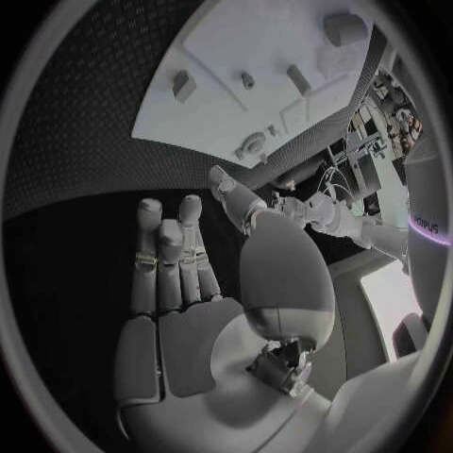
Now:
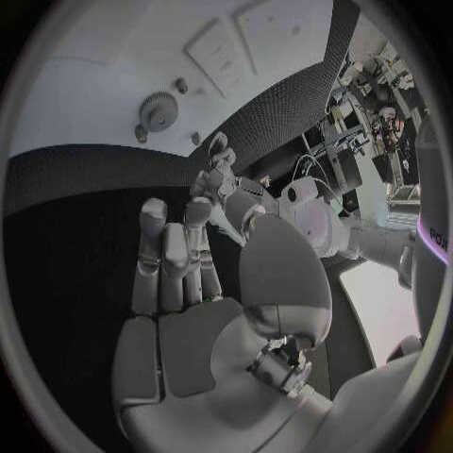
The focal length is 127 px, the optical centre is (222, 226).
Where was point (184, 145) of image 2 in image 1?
[252, 160]
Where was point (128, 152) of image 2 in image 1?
[220, 162]
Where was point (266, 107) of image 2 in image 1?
[307, 135]
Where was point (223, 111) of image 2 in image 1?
[282, 140]
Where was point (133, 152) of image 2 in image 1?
[222, 162]
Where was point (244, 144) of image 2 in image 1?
[286, 159]
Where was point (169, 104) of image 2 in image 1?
[261, 138]
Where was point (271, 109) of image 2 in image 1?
[309, 136]
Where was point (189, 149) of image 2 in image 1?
[253, 163]
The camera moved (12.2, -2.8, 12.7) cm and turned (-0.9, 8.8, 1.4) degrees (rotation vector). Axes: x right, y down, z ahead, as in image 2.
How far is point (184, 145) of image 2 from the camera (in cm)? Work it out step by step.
In image 1: (252, 160)
Lens distortion: too large to triangulate
Estimated depth ≈ 26.9 cm
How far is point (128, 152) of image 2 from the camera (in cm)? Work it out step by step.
In image 1: (220, 162)
Lens distortion: too large to triangulate
Estimated depth ≈ 19.2 cm
